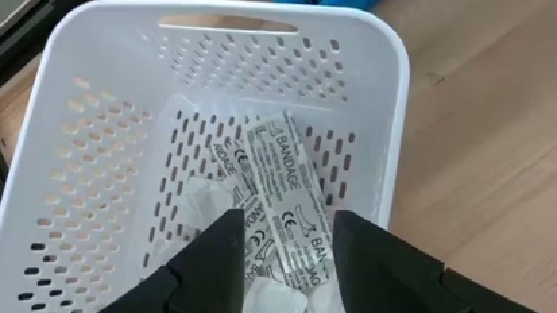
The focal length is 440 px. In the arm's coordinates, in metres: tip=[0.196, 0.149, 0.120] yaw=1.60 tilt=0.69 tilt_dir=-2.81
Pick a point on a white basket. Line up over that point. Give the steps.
White basket: at (380, 76)
Going straight down, the gripper lands at: (324, 265)
Gap right in the picture: about 0.030 m
Gap up in the picture: about 0.064 m
Picture right, in the arm's axes = (cos(yaw), sin(yaw)) = (cos(1.60), sin(1.60)) = (-0.029, 1.000)
Picture up, in the arm's axes = (-sin(yaw), cos(yaw)) = (-1.000, -0.029)
Move = gap right * picture right + gap up * picture up = 0.030 * (-0.029, 1.000) + 0.064 * (-1.000, -0.029) = (-0.065, 0.028) m
Goal = tip + move = (0.196, 0.149) + (-0.065, 0.028) = (0.131, 0.177) m
Length of the move = sqrt((-0.065)^2 + 0.028^2) = 0.071 m
Lined up before the move (within 0.02 m)? 0.071 >= 0.02, so no
